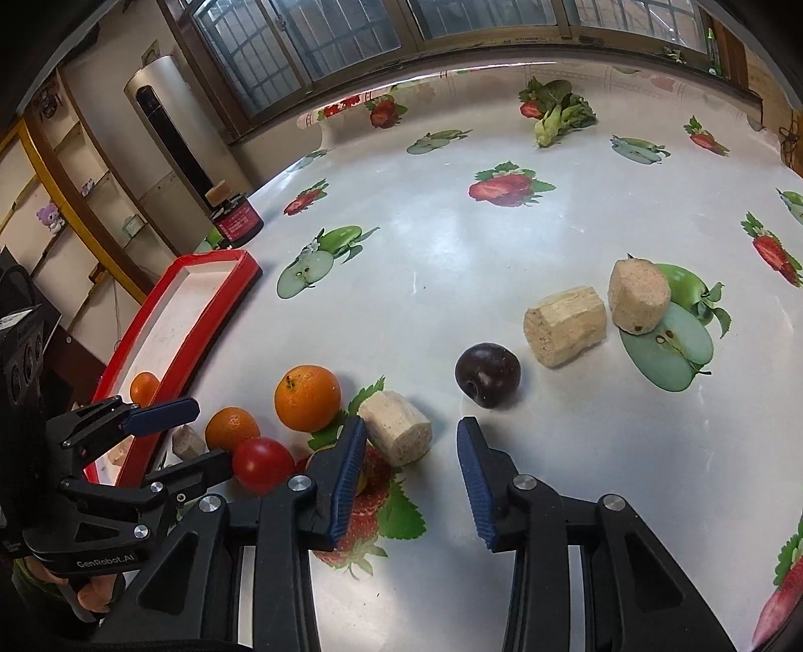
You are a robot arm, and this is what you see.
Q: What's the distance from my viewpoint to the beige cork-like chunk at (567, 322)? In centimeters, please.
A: 11.7
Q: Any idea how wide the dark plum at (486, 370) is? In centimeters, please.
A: 2.7
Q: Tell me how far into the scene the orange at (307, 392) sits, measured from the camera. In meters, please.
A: 0.139
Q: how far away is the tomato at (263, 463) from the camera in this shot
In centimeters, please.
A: 12.5
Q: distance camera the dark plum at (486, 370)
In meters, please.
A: 0.122
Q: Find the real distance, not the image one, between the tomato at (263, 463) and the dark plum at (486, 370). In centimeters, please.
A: 10.9
